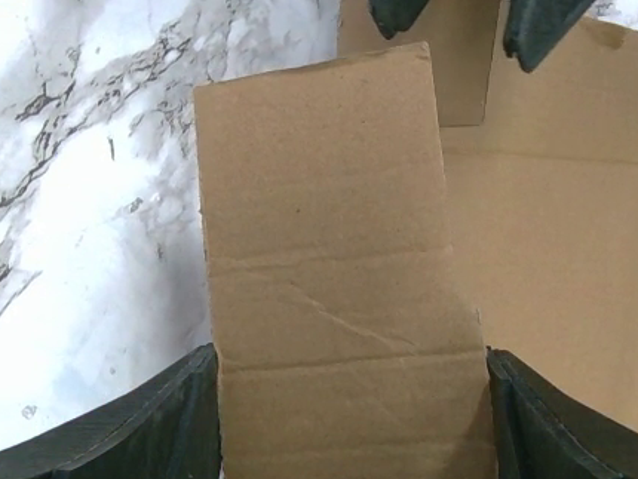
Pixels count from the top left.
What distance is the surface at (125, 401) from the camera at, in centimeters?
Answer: 10.6 centimeters
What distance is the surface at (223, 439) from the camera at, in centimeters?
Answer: 13.2 centimeters
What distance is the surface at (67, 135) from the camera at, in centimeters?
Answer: 22.7 centimeters
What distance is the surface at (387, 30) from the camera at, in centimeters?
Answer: 16.7 centimeters
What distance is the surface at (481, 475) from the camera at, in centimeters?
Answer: 11.8 centimeters
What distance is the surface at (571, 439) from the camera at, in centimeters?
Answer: 8.0 centimeters
